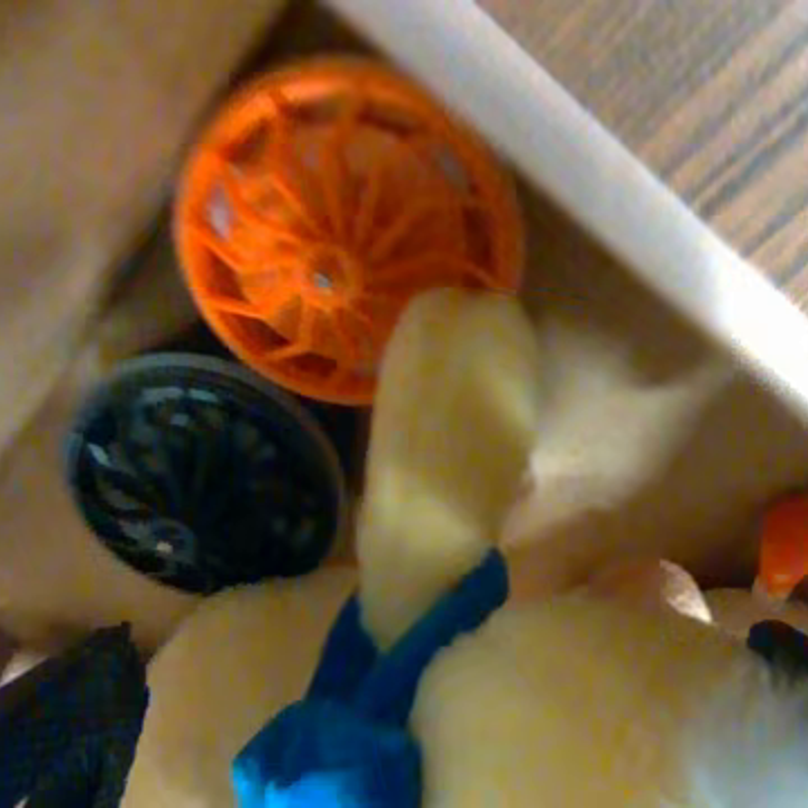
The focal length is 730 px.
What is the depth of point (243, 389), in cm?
12.2
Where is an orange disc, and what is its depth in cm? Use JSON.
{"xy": [346, 205], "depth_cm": 10.7}
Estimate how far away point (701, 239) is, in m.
0.127
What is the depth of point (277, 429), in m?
0.124
